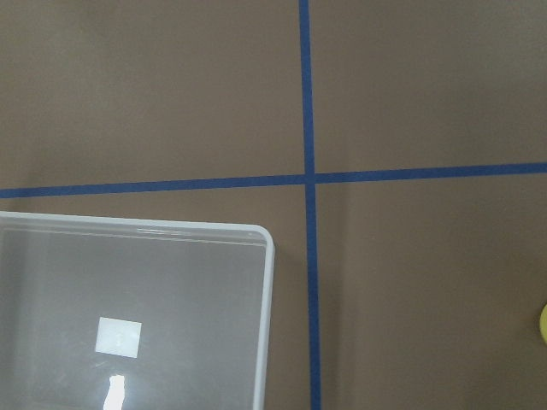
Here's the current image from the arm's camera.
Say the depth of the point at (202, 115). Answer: 416 millimeters
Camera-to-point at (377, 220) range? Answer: 387 millimeters
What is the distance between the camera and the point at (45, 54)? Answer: 442 millimeters
